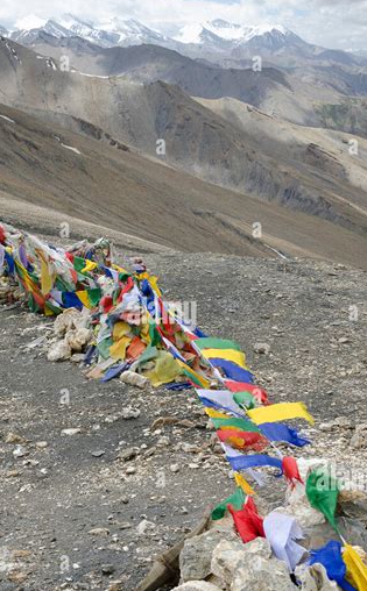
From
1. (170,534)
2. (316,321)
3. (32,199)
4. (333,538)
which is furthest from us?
(32,199)

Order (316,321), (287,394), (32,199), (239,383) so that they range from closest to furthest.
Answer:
(239,383) < (287,394) < (316,321) < (32,199)

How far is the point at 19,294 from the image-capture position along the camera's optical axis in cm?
1435

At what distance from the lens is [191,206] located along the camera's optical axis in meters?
71.9

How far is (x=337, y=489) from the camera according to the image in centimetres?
532

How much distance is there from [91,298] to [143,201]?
53.1 metres

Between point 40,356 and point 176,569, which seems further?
point 40,356

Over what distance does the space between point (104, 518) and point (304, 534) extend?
2.61m

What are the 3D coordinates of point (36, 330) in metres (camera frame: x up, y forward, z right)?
(-0.62, 12.94, -2.58)

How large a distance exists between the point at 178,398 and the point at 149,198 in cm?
5843

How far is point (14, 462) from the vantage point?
8.77m

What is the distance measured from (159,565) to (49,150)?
66820mm

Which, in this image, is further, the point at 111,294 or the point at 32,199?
the point at 32,199

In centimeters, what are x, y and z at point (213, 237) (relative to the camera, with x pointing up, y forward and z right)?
(494, 6447, 260)

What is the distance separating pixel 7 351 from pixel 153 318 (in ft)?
9.29

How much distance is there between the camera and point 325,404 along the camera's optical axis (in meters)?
10.1

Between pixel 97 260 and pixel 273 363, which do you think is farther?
pixel 97 260

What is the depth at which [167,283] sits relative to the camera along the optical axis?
15781 mm

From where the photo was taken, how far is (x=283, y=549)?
4.93m

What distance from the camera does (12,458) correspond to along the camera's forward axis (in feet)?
29.1

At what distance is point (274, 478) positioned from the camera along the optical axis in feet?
25.5

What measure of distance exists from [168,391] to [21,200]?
1333 inches

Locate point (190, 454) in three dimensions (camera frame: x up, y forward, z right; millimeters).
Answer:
(-1843, 8505, 82)
